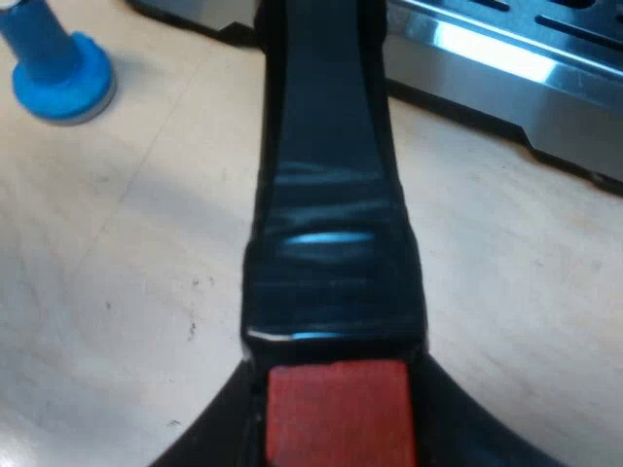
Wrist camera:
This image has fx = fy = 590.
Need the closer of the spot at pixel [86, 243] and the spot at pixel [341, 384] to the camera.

The spot at pixel [341, 384] is nearer.

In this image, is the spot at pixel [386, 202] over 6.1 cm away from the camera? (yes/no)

Yes.

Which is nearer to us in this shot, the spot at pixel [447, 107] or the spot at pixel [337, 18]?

The spot at pixel [337, 18] is closest.

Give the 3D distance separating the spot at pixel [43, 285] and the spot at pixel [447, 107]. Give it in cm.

That's roughly 22.5 cm.

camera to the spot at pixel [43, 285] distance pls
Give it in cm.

Close to 28.7 cm.

